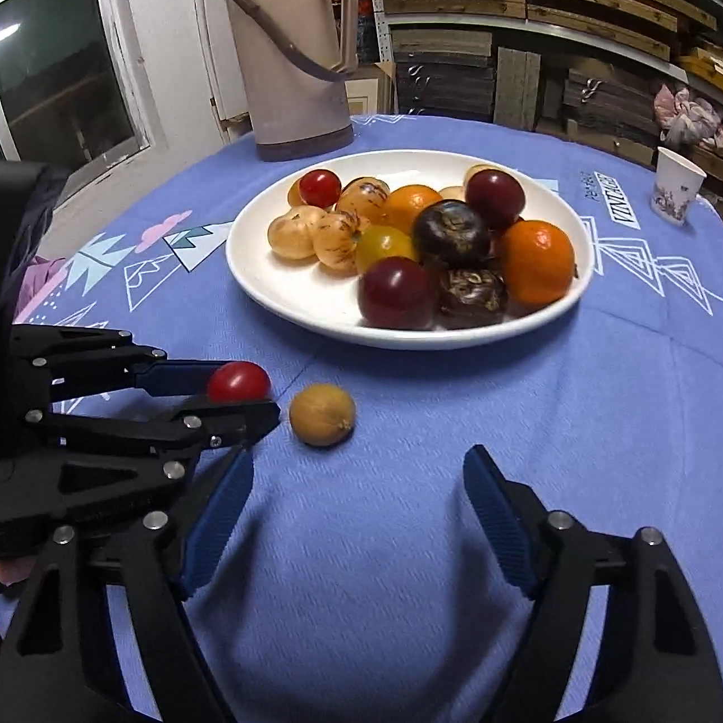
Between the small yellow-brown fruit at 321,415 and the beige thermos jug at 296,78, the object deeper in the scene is the beige thermos jug.
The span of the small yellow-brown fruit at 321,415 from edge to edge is 2.9 cm.
